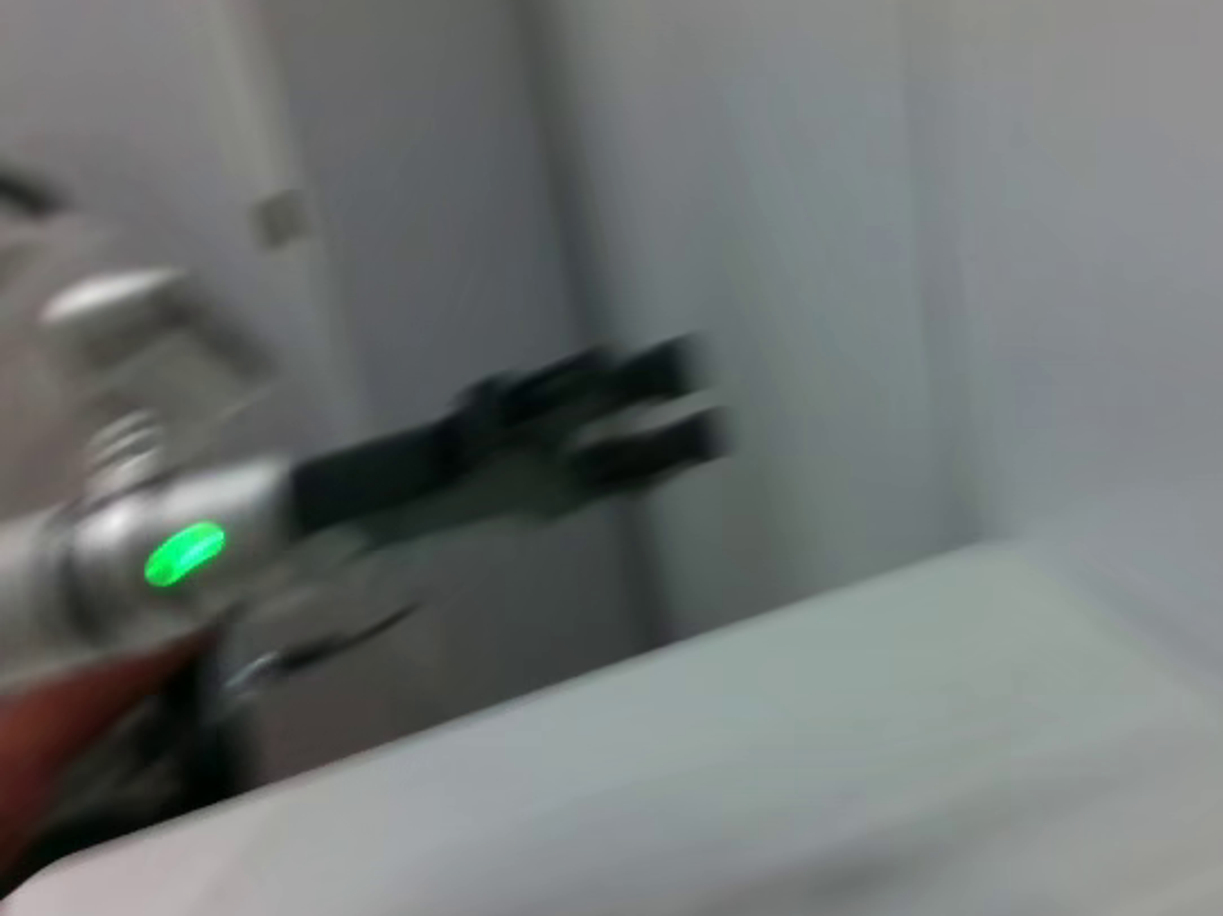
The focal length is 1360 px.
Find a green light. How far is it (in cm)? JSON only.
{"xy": [188, 558], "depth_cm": 52.4}
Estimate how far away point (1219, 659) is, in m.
0.670
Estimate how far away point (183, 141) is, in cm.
124.2
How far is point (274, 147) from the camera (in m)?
1.269
